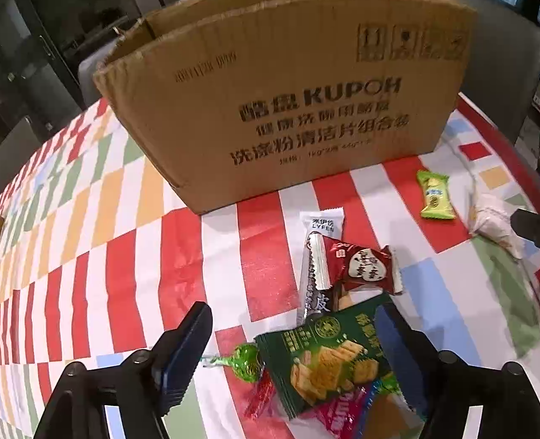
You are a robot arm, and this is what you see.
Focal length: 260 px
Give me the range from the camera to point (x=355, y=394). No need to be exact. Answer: 0.11 m
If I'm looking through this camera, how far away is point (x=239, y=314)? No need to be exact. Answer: 0.17 m
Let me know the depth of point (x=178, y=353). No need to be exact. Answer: 0.08 m
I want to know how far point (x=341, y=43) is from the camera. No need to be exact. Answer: 0.11 m
